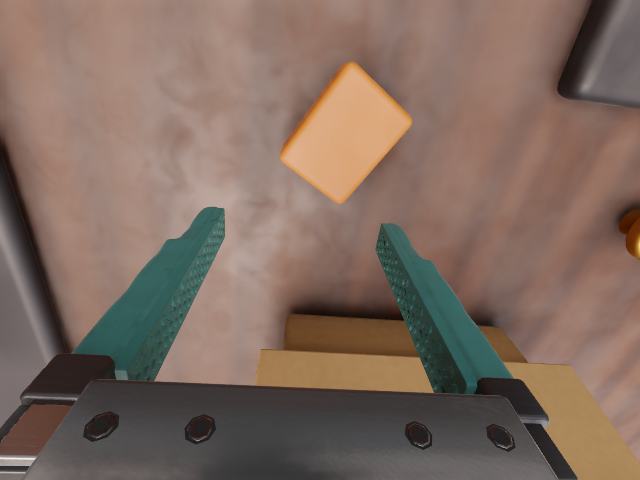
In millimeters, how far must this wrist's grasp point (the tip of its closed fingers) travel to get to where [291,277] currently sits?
77

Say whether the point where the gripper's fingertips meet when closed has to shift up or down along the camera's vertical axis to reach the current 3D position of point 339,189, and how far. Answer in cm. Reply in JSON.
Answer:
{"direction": "up", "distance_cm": 2.3}

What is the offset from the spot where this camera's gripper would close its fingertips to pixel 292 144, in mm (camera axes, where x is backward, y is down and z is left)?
(5, -44, 5)

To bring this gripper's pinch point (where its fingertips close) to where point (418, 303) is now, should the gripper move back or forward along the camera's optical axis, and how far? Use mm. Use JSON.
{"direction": "back", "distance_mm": 55}

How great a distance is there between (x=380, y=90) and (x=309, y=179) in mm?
56

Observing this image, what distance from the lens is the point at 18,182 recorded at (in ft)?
0.639

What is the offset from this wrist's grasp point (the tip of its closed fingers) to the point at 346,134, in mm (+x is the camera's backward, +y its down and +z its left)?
(6, -49, -22)

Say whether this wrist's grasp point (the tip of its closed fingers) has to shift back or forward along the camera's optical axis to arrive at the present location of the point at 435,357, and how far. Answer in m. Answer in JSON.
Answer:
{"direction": "back", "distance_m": 0.072}

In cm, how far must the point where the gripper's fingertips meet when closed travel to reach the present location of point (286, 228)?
5.1

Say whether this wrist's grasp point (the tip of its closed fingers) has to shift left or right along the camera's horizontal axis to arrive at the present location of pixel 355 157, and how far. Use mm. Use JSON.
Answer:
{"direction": "right", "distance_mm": 28}

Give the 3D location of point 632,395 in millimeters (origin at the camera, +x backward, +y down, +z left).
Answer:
(-320, 158, -317)

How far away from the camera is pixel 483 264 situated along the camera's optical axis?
23.9cm

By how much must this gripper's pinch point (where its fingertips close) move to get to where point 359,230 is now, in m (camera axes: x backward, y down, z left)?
(-0.053, -0.001, -0.036)

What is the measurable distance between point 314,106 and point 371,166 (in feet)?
0.140

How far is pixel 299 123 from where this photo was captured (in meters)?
0.176

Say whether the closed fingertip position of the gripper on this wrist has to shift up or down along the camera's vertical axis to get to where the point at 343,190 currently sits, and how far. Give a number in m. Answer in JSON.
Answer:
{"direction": "up", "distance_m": 0.022}

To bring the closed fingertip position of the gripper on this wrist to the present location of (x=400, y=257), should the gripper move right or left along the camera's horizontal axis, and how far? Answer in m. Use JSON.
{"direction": "right", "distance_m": 0.043}

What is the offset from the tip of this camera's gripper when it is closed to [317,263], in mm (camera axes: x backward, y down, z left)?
(-63, 23, -7)

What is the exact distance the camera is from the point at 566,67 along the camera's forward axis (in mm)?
173

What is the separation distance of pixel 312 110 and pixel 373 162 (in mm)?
41
